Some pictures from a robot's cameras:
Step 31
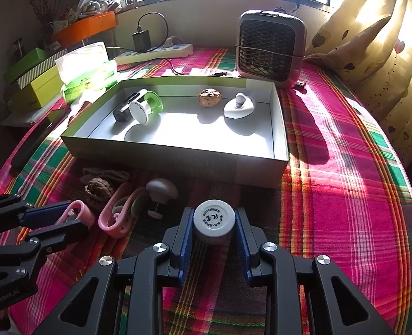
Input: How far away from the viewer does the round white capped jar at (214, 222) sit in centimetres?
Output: 10.7 centimeters
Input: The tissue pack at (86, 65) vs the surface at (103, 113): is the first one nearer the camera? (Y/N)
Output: N
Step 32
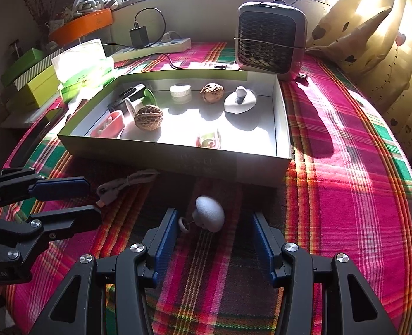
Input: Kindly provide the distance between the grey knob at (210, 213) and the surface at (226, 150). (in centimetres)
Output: 4.2 centimeters
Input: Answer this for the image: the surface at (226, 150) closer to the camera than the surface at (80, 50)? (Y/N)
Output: Y
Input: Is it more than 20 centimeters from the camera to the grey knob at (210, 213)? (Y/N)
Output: N
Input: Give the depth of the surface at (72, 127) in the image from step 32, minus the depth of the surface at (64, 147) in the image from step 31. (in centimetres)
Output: -3.4 centimeters
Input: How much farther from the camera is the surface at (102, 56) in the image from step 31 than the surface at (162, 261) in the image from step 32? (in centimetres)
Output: 22.6 centimeters
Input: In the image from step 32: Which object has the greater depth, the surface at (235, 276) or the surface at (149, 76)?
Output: the surface at (149, 76)
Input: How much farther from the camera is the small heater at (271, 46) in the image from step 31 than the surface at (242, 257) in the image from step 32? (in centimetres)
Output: 11.2 centimeters
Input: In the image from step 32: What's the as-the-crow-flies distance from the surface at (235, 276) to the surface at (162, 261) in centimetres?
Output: 5.1 centimeters
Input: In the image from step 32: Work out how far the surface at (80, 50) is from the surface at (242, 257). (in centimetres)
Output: 46.0 centimeters
